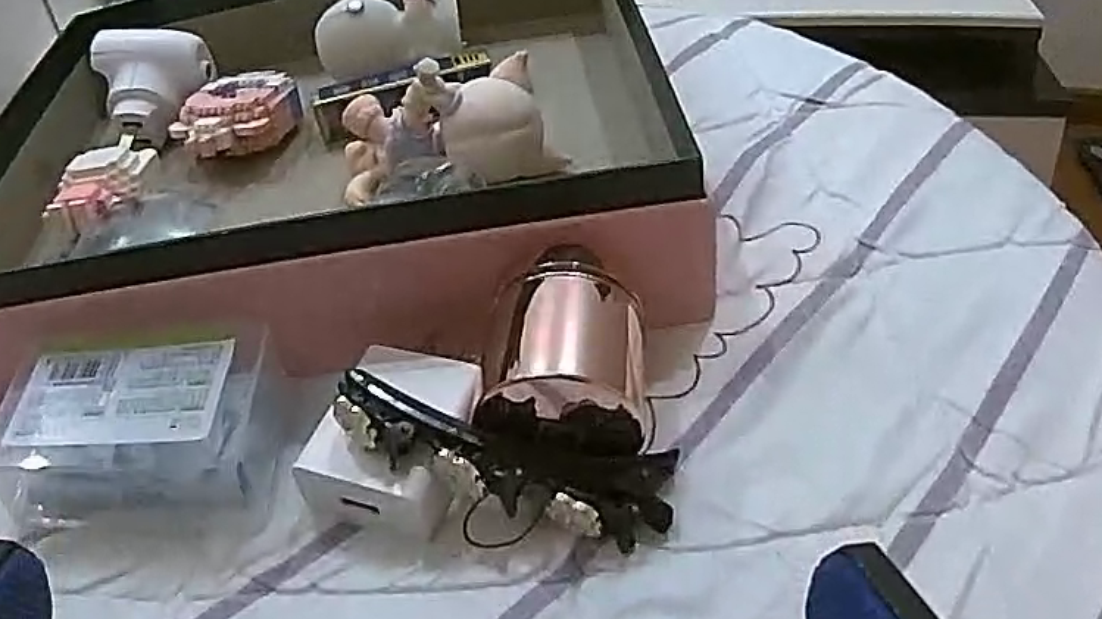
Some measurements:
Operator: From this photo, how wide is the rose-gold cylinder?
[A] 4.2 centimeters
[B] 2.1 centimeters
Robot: A
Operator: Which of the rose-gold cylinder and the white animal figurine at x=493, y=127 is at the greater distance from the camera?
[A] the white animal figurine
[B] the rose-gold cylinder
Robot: A
